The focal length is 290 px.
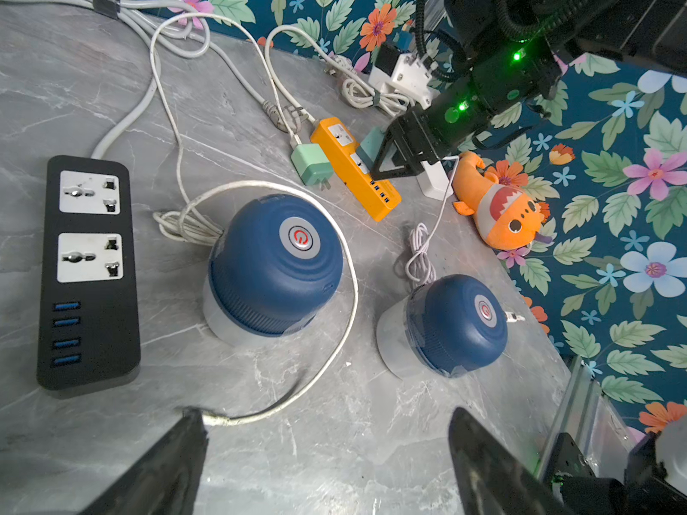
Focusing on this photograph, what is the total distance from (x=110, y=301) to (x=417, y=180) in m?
0.51

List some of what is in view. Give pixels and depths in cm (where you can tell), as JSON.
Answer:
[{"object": "black power strip", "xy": [88, 273], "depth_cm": 18.3}, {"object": "white cable", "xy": [356, 295]}]

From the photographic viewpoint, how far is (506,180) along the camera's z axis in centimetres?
62.9

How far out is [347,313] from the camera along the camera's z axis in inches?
12.90

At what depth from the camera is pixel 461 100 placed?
31.5 centimetres

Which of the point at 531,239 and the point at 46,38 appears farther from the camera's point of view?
the point at 531,239

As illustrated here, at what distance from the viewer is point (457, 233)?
0.56 metres

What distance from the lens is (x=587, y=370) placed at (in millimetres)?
601

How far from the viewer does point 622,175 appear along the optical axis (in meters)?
0.52

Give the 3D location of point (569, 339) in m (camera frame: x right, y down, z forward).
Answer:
(0.475, 0.162, 0.624)

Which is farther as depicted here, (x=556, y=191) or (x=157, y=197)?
(x=556, y=191)

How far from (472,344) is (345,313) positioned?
0.13m

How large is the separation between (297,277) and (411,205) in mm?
377

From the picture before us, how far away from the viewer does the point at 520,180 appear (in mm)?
614

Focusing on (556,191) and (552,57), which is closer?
(552,57)

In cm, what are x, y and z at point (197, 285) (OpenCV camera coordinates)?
(-12.8, 2.3, 24.7)

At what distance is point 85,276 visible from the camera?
182 mm

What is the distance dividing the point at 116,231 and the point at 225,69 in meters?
0.30
